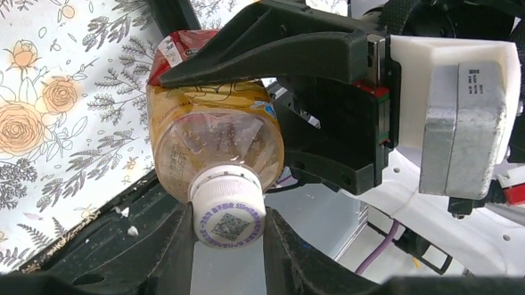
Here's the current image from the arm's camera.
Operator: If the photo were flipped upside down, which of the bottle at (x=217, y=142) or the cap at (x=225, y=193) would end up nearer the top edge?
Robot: the cap
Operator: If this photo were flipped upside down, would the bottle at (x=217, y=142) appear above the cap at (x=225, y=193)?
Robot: no
